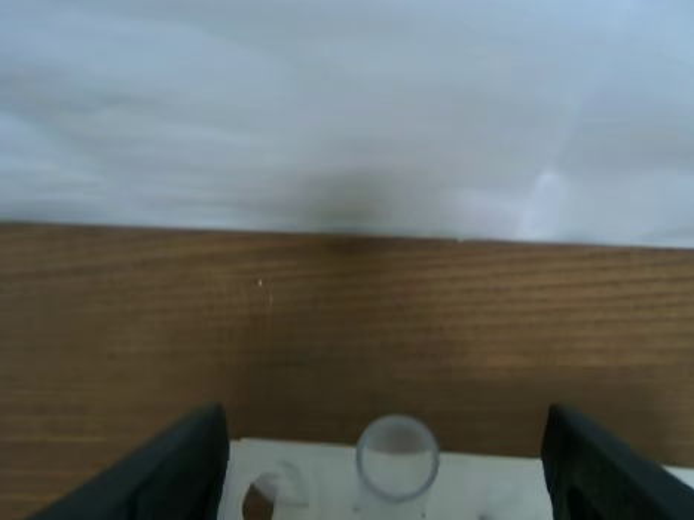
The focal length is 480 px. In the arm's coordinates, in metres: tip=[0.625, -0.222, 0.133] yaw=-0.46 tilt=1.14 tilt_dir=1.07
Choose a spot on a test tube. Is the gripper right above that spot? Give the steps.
Test tube: at (384, 461)
Going straight down, the gripper lands at: (377, 482)
Error right in the picture ~ 0.002 m
Error up in the picture ~ 0.005 m
Picture right, in the arm's axes = (cos(yaw), sin(yaw)) = (cos(-0.46), sin(-0.46)) = (0.896, -0.444)
Picture up, in the arm's axes = (-sin(yaw), cos(yaw)) = (0.444, 0.896)
Move = error right * picture right + error up * picture up = 0.002 * (0.896, -0.444) + 0.005 * (0.444, 0.896) = (0.004, 0.004) m
Target = tip + move = (0.625, -0.222) + (0.004, 0.004) = (0.629, -0.218) m
Distance to move = sqrt(0.004**2 + 0.004**2) = 0.006 m
Lined up (within 0.02 m)? 0.006 < 0.02, so yes
